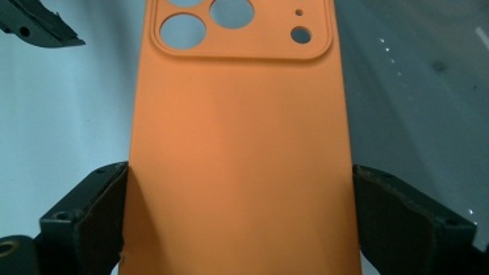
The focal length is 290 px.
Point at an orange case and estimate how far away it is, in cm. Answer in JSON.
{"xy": [242, 248], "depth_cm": 7.6}
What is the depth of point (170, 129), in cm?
8.5
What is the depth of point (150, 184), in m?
0.08
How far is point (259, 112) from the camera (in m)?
0.09
